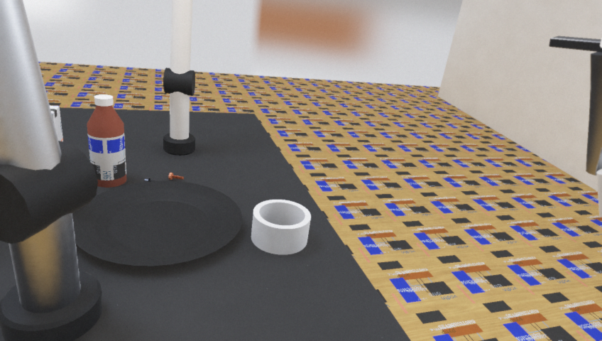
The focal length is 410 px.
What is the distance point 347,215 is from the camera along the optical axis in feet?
6.883

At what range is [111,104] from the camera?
73.6 centimetres

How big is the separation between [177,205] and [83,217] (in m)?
0.151

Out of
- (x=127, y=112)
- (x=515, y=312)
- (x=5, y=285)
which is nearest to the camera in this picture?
(x=5, y=285)

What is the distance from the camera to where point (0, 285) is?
51.3cm

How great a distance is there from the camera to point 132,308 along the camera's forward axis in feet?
1.654

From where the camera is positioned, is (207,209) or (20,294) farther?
(207,209)

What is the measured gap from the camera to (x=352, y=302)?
0.563 metres

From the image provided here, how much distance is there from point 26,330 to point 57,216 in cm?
12.8

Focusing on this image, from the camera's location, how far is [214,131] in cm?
113.5

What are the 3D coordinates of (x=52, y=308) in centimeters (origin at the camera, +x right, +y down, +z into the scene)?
(-26.8, 14.9, 43.9)

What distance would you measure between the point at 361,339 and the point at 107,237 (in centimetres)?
40.1

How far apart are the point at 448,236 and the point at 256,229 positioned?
1.618m

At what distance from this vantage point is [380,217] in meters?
2.128

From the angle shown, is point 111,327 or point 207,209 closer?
point 111,327

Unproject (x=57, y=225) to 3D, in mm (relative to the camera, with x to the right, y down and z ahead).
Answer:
(-245, 55, 410)

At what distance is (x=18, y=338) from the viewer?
0.423 meters
